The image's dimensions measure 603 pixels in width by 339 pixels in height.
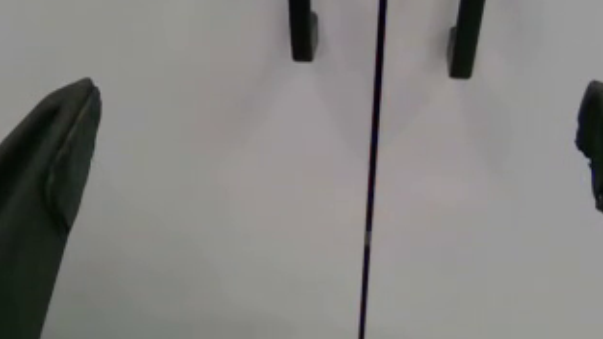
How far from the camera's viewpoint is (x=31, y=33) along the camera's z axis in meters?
0.356

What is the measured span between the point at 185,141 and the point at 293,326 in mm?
202

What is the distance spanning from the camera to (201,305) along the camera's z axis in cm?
52.1

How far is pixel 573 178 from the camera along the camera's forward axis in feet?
1.244

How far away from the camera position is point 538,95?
34.2cm

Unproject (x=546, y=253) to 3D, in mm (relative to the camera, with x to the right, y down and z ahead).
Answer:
(163, 56, 426)

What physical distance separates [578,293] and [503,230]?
8.5 centimetres

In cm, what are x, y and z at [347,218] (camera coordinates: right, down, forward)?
(3.1, 3.3, 42.9)

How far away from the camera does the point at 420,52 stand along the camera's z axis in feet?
1.090

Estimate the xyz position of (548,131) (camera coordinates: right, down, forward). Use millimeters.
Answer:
(140, -22, 358)

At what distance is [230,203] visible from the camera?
43.3cm

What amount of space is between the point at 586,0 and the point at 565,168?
4.38 inches

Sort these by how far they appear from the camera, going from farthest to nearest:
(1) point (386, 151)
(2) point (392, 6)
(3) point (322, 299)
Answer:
(3) point (322, 299), (1) point (386, 151), (2) point (392, 6)

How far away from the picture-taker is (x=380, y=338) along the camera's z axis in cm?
51.9

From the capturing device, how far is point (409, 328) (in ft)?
1.652

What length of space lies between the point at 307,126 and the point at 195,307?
0.221 metres

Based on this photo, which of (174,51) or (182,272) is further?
(182,272)

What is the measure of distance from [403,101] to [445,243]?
0.124 metres

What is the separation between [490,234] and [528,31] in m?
0.154

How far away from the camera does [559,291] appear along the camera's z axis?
0.450 meters

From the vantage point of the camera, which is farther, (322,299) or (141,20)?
(322,299)

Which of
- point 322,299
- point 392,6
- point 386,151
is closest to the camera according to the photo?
point 392,6

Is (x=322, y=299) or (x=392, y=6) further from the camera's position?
(x=322, y=299)
